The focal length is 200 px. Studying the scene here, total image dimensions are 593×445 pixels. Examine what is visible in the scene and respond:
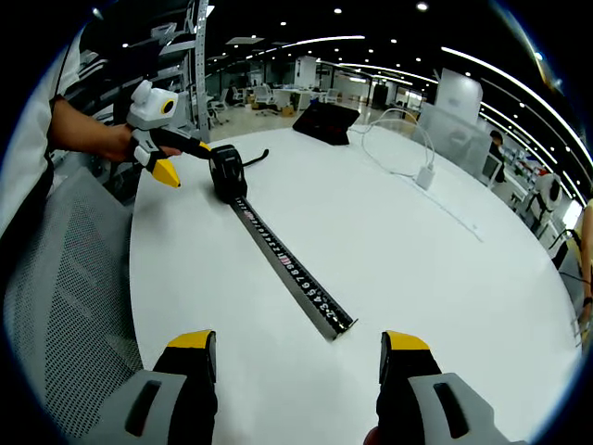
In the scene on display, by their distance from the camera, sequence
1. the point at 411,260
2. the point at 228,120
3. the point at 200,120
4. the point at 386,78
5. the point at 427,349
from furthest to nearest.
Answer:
the point at 386,78
the point at 228,120
the point at 200,120
the point at 411,260
the point at 427,349

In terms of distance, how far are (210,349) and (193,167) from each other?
0.452 meters

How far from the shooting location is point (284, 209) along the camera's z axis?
30.2 centimetres

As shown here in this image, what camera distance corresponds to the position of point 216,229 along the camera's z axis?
261 mm

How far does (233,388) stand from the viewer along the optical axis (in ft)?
0.413

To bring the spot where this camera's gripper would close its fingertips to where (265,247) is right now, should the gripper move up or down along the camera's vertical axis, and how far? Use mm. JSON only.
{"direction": "up", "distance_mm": 48}

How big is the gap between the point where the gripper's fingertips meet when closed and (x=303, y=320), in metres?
0.059

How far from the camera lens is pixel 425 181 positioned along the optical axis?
0.393 m

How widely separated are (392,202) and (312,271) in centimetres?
22.4

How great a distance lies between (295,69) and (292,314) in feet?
19.818

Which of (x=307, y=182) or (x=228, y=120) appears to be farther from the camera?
(x=228, y=120)

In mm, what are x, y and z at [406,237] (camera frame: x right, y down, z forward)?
(167, 3, 275)

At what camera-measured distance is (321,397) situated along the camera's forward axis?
5.02 inches

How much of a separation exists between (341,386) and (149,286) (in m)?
0.239

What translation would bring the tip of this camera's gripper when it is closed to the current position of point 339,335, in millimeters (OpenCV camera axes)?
(33, 29, 35)

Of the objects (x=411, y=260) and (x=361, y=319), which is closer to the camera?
(x=361, y=319)

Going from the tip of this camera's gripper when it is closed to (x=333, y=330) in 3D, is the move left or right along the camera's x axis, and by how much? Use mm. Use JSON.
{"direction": "right", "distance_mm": 27}

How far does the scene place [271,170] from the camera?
394 millimetres

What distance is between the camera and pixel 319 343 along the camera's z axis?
165mm

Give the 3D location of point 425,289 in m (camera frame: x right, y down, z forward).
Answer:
(0.164, 0.070, 0.210)

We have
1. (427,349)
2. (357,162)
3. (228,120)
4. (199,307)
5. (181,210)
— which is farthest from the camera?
(228,120)

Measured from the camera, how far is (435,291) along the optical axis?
0.207 meters

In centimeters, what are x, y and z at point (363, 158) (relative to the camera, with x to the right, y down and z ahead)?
(17.4, -21.0, 48.2)

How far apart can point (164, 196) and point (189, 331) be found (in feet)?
0.956

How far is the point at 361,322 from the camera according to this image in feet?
0.595

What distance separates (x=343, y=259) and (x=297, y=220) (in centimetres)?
8.9

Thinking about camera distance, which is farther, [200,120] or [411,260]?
[200,120]
